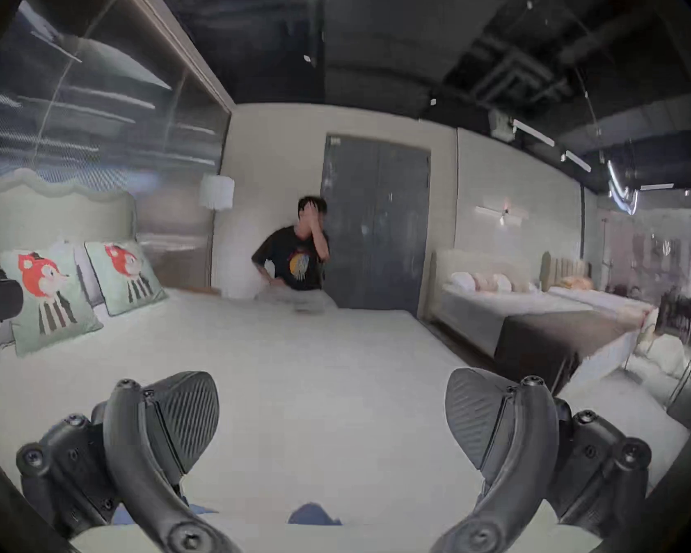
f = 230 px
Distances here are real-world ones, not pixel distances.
the spot at pixel (297,237) / the spot at pixel (200,108) distance: 6 ft.
the spot at pixel (200,108) depth (from camera): 6 ft.
the spot at pixel (188,340) distance from the spot at pixel (223,99): 10 ft.
the spot at pixel (188,340) z-depth: 2 ft.
the spot at pixel (234,245)/the spot at pixel (297,237) closer to camera: The spot at pixel (297,237).
